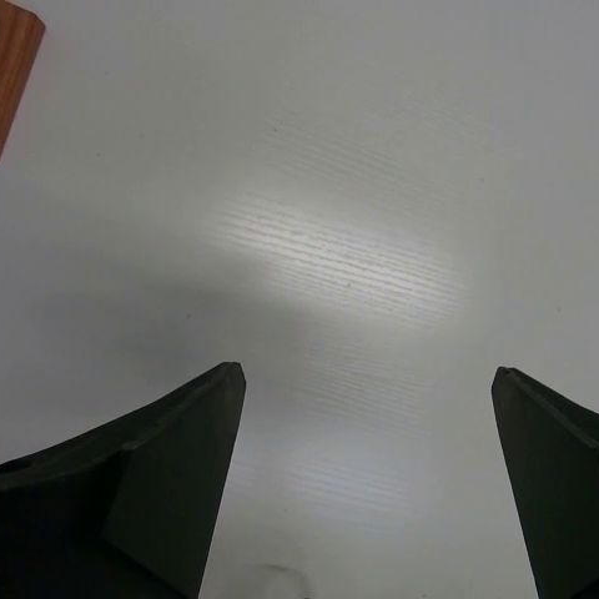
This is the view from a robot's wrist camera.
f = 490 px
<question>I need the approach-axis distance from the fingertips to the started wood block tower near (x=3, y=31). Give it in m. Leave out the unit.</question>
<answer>0.212</answer>
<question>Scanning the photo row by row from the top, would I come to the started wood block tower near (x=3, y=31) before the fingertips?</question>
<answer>yes</answer>
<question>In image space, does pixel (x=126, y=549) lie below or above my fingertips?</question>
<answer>below</answer>
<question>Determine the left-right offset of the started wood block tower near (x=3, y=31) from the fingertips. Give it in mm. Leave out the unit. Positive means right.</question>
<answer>-200</answer>
